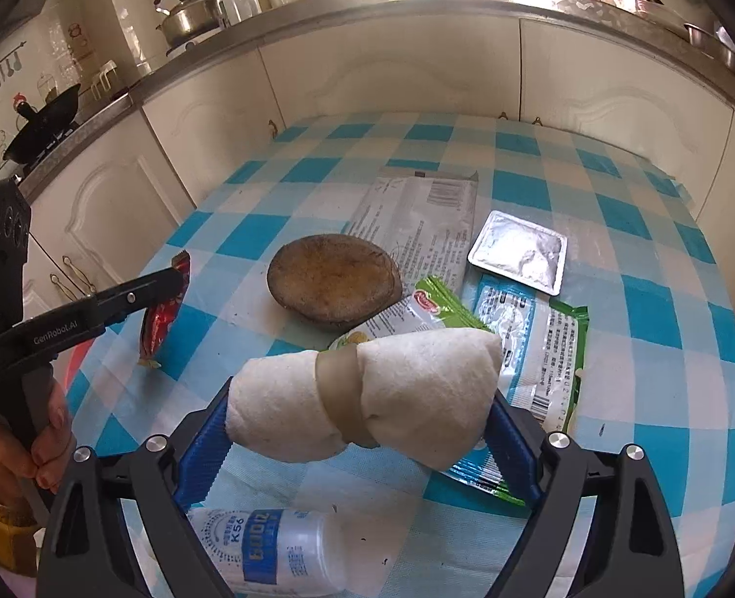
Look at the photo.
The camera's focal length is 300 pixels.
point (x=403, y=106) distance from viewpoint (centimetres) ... 38.5
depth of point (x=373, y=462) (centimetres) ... 12.6
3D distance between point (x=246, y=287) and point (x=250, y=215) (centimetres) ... 10.0
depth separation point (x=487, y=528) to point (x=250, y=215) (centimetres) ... 17.5
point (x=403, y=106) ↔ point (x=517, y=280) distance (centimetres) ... 35.7
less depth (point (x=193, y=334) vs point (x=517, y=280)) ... point (x=517, y=280)
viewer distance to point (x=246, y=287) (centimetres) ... 21.0
